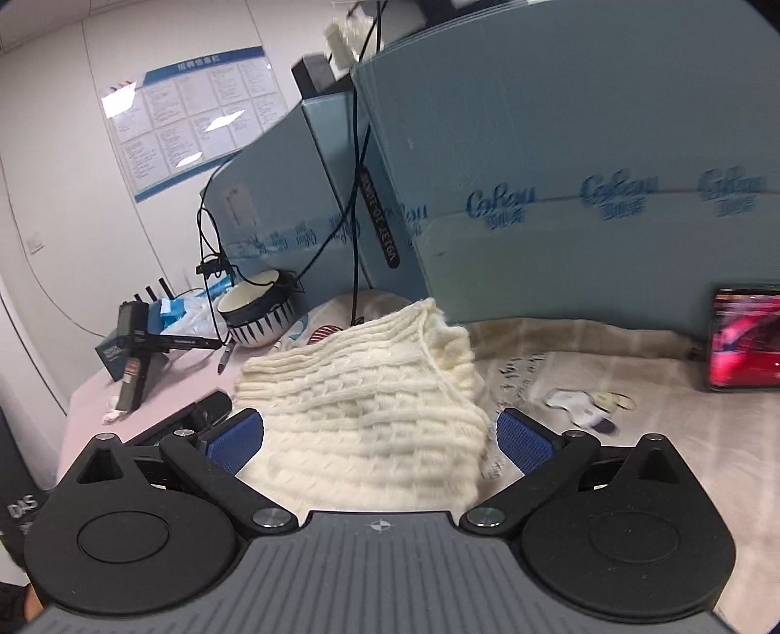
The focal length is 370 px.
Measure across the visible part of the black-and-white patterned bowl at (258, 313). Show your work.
Physical span ≈ 10.4 cm
Edge pixels: (227, 327), (290, 295)
Span in pixels = √((290 − 227)² + (327 − 295)²) = 71 px
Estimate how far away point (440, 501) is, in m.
0.162
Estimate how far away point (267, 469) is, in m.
0.224
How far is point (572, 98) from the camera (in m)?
0.167
